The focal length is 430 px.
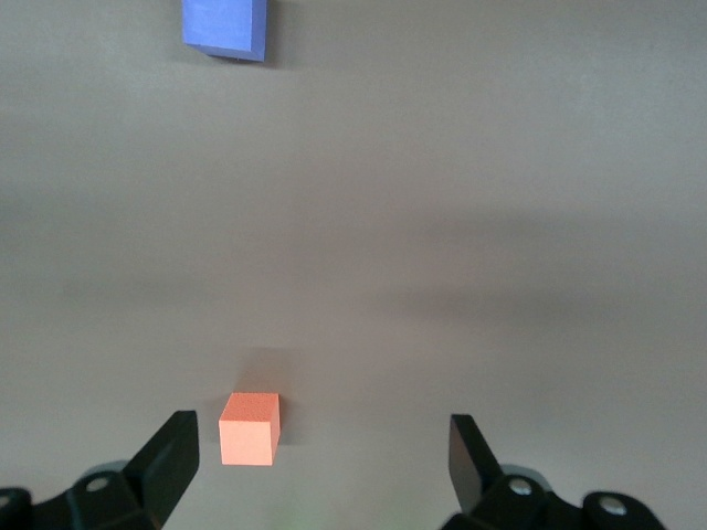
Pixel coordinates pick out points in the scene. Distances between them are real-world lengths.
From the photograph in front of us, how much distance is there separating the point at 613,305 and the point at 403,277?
0.260 m

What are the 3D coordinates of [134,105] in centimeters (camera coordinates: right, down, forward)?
(-23.1, -16.8, 44.0)

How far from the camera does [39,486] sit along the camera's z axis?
1.935 ft

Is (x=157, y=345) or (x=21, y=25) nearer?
(x=21, y=25)

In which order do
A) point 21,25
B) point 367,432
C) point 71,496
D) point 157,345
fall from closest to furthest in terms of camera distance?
point 71,496
point 21,25
point 157,345
point 367,432

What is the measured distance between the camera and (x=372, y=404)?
55.5 cm

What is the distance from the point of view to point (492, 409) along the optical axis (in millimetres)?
559

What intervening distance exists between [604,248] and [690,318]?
0.153 m

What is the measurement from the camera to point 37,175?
0.460 m

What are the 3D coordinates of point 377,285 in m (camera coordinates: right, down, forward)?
(0.025, 0.022, 0.504)

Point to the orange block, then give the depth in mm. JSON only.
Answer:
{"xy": [249, 428], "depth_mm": 498}

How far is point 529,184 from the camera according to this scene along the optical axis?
470 millimetres

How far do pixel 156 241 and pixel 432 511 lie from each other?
0.527 meters

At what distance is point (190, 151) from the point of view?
455 mm

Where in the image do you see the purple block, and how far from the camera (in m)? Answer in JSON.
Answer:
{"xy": [224, 27], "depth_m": 0.368}

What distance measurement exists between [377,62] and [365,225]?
16.9 centimetres

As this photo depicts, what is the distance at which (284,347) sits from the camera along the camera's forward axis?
528 millimetres

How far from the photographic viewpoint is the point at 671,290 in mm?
512

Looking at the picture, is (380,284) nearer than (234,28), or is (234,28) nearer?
(234,28)
